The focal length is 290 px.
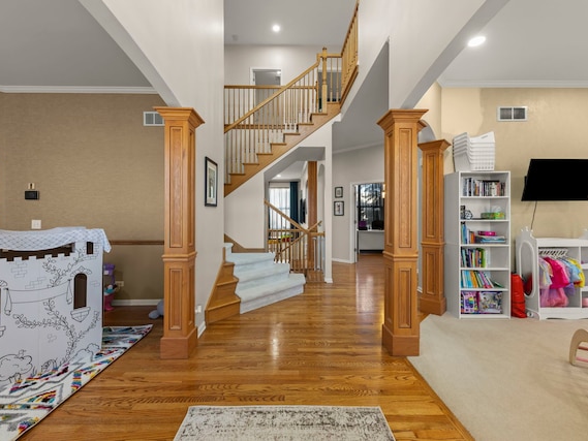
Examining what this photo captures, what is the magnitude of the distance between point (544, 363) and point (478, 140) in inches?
101

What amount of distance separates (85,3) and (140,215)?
320 centimetres

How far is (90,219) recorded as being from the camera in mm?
4085

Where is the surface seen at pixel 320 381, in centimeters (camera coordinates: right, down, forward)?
(21, 125, 224)

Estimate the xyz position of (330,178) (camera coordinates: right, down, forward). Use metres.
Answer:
(0.68, -0.80, 5.44)

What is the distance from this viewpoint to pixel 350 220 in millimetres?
7933

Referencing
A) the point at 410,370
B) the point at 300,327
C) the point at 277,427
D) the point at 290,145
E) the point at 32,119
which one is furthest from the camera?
the point at 290,145

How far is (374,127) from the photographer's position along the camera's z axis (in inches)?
244

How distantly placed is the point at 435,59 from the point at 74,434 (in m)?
3.31

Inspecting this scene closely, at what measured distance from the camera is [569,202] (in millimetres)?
4115

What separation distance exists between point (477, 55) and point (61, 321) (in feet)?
16.7

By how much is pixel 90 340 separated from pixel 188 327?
2.91 feet

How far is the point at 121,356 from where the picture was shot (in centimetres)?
259

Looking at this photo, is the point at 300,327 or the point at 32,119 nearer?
the point at 300,327

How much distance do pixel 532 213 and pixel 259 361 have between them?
167 inches

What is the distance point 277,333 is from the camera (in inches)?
124

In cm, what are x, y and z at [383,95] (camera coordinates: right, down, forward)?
(139, -193, 448)

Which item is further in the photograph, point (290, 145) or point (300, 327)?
point (290, 145)

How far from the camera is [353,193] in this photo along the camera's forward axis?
8060 mm

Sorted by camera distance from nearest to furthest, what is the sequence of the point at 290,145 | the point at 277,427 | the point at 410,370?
1. the point at 277,427
2. the point at 410,370
3. the point at 290,145

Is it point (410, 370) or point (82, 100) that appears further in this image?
point (82, 100)

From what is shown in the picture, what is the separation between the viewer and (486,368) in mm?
2481

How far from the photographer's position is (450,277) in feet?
12.8
